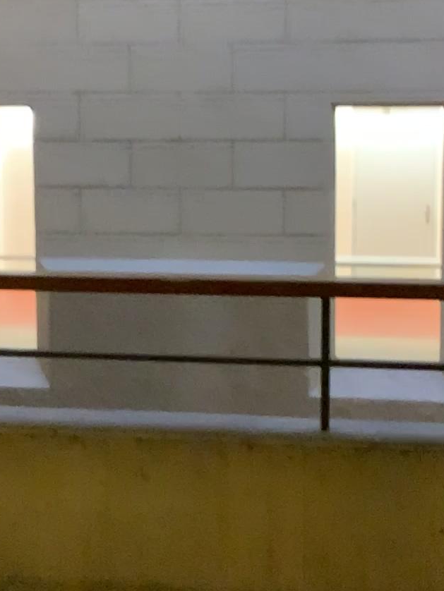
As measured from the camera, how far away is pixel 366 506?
10.5 feet

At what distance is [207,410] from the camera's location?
128 inches

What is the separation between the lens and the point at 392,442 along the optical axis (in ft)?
10.4

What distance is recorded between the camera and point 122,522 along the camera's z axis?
3.32 metres

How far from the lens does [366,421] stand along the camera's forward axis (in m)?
3.19
